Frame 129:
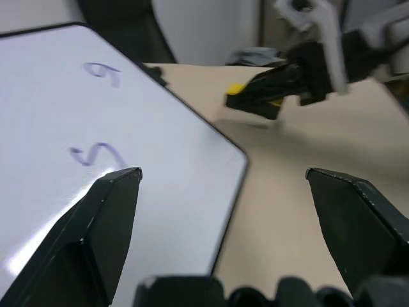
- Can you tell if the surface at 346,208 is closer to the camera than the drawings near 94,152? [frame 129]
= yes
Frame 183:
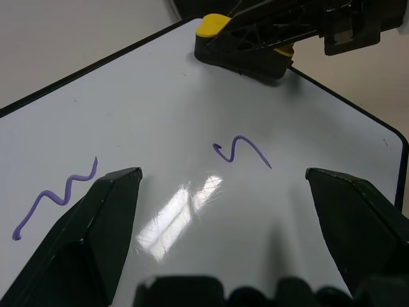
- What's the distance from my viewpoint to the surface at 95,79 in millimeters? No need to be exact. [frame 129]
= 206
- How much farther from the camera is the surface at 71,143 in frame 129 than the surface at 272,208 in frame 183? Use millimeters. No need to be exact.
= 32
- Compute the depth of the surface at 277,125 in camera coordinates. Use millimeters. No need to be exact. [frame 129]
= 344
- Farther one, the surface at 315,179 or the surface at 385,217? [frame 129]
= surface at 315,179
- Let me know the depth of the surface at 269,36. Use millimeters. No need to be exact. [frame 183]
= 144
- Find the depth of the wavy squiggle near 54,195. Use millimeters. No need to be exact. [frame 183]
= 105
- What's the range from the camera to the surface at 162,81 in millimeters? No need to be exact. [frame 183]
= 162
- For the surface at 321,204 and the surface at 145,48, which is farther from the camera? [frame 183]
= surface at 145,48
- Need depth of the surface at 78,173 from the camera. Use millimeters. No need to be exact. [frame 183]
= 113
